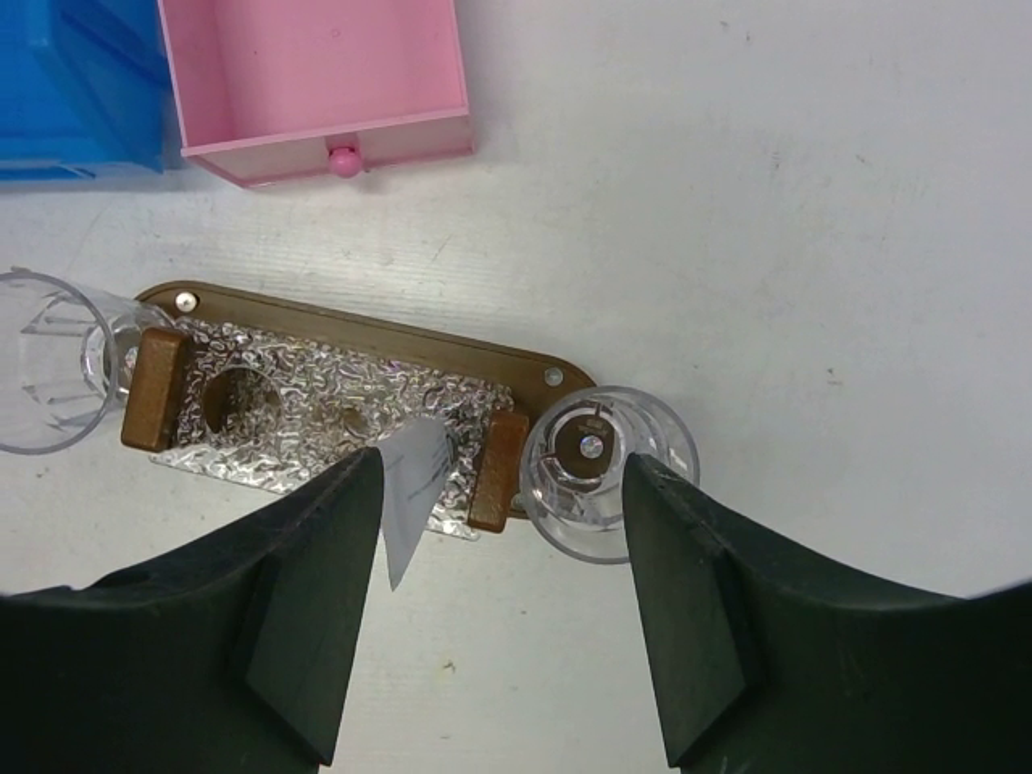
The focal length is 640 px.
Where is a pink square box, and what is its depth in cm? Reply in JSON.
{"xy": [292, 87], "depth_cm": 38.5}
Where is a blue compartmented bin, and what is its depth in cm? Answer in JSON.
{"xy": [84, 68], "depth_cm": 29.9}
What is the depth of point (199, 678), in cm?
6.2
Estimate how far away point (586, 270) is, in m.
0.400
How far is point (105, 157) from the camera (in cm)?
33.8
